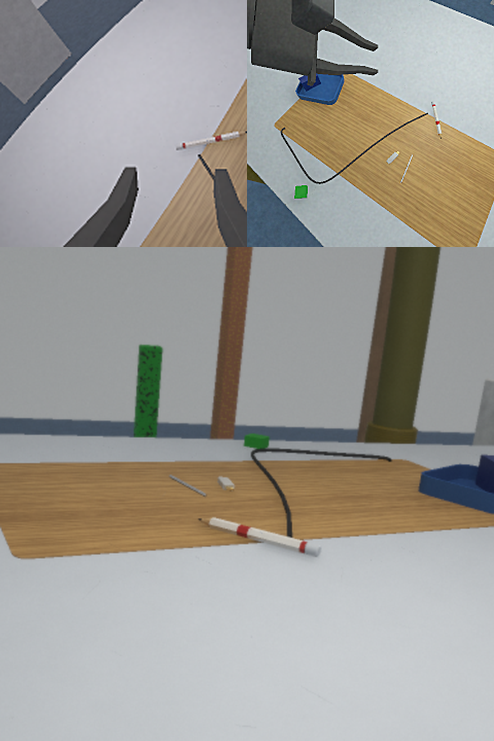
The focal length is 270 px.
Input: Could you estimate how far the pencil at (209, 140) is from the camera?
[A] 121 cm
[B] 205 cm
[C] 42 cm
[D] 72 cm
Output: [C] 42 cm
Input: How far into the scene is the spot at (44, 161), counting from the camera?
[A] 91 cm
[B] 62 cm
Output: [B] 62 cm
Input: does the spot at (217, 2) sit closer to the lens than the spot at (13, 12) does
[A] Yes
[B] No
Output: [A] Yes
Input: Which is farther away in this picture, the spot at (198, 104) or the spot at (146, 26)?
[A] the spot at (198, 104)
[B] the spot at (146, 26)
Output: [B] the spot at (146, 26)
